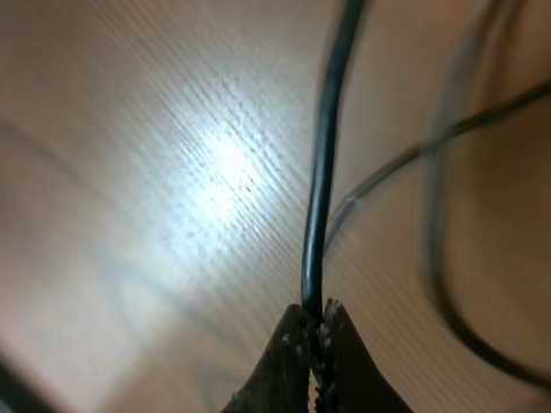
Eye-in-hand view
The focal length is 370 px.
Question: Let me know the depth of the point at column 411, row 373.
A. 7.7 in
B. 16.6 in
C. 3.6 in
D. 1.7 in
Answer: A

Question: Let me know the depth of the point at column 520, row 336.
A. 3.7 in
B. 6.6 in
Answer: B

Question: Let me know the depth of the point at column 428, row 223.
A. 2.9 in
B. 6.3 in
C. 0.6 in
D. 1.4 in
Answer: B

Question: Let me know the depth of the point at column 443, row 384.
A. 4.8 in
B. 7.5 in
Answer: B

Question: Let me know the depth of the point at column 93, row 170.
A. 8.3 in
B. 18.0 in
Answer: A

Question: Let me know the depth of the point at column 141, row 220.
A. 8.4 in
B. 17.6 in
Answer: A

